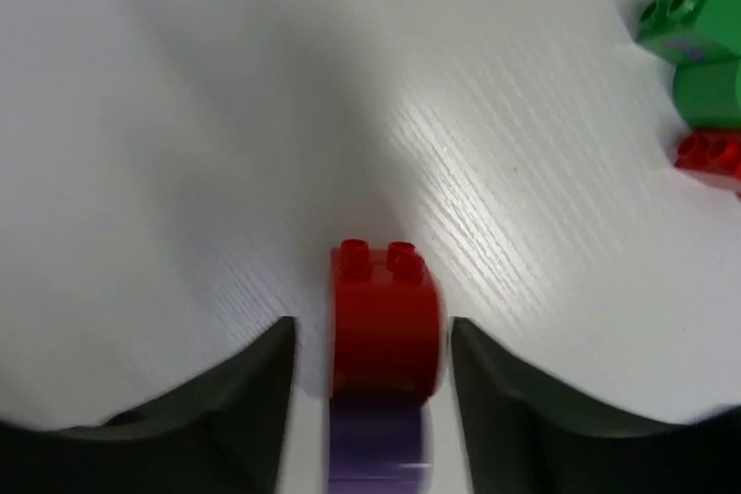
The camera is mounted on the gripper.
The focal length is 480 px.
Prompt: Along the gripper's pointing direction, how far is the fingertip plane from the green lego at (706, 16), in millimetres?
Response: Approximately 67 mm.

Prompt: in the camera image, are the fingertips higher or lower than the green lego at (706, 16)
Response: In the camera image, the fingertips appear lower than the green lego at (706, 16).

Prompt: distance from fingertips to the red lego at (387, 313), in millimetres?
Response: About 16 mm.

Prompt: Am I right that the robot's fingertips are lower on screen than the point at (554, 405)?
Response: No.

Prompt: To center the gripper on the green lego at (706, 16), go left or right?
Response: Right, as far as I can tell.

